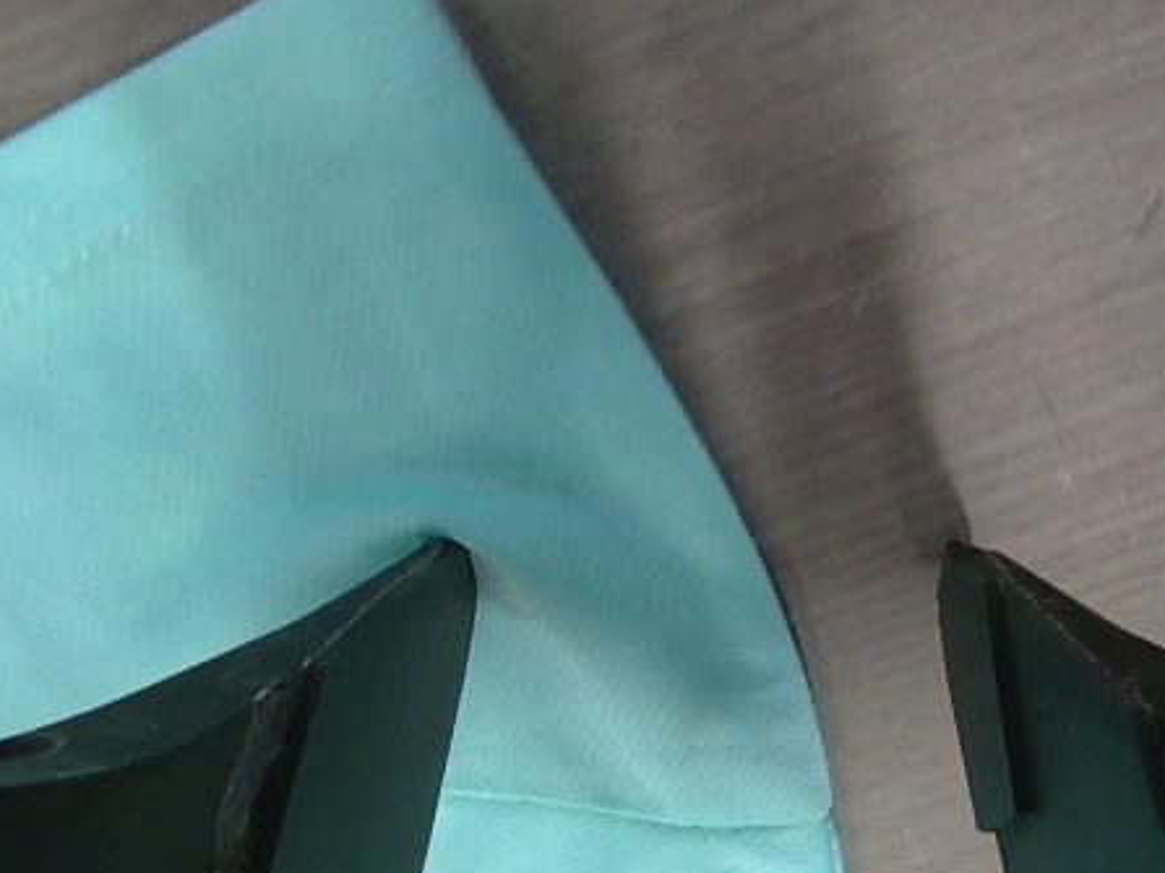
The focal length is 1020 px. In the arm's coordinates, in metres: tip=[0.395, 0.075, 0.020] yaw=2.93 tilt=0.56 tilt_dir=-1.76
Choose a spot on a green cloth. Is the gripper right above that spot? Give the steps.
Green cloth: at (410, 504)
Going straight down, the gripper lands at: (710, 568)
Gap right in the picture: about -0.043 m
Gap up in the picture: about 0.011 m
Picture right, in the arm's axes = (cos(yaw), sin(yaw)) = (cos(2.93), sin(2.93)) = (-0.978, 0.210)
Picture up, in the arm's axes = (-sin(yaw), cos(yaw)) = (-0.210, -0.978)
Move = gap right * picture right + gap up * picture up = -0.043 * (-0.978, 0.210) + 0.011 * (-0.210, -0.978) = (0.040, -0.020) m
Target = tip + move = (0.395, 0.075) + (0.040, -0.020) = (0.435, 0.055) m
Distance to move = sqrt(0.040^2 + (-0.020)^2) = 0.045 m
Lined up (within 0.02 m)? 0.045 >= 0.02, so no
